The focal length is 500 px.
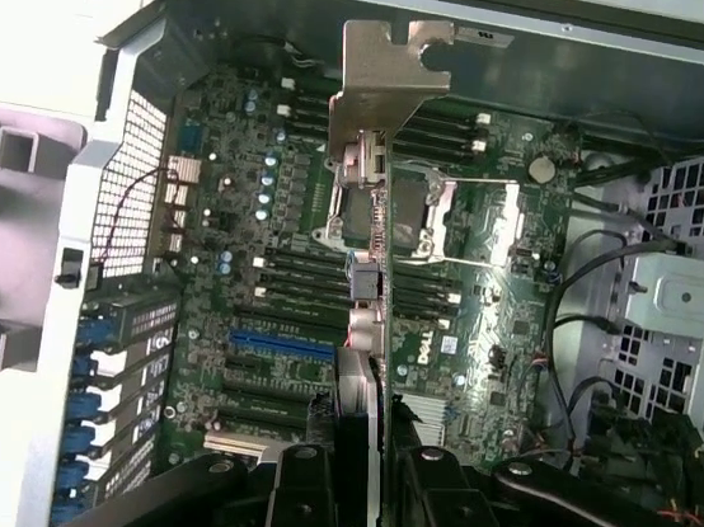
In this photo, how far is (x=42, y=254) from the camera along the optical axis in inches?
15.52

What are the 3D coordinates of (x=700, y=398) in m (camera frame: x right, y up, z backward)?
(0.219, -0.085, -0.318)

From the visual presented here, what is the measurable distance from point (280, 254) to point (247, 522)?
0.294 meters

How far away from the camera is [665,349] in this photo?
35.0 centimetres

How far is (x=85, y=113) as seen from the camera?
0.396m

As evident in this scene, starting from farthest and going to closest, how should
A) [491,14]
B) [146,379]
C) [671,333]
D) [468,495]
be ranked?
[146,379] → [671,333] → [491,14] → [468,495]

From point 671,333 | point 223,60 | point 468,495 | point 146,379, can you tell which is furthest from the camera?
point 223,60

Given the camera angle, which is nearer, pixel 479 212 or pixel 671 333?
pixel 671 333

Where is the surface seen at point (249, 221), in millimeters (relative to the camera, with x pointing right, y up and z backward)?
(-79, 32, -384)

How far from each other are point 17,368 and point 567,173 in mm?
463

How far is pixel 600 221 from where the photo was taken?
40.4 centimetres

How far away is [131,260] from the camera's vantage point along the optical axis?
0.322m

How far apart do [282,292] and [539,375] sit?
0.211 meters

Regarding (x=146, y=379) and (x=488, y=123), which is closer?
(x=146, y=379)

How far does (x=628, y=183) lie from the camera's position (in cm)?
41.0

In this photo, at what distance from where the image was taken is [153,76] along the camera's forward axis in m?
0.280

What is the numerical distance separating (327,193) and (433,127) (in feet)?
0.313

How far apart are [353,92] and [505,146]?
299mm

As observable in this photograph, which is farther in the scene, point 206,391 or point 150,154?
point 206,391

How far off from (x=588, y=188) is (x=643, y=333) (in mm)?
119

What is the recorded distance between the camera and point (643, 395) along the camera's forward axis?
36.5 centimetres

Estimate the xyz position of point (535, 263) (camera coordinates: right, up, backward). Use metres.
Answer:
(0.141, 0.000, -0.389)

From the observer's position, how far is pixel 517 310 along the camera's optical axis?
1.287 feet
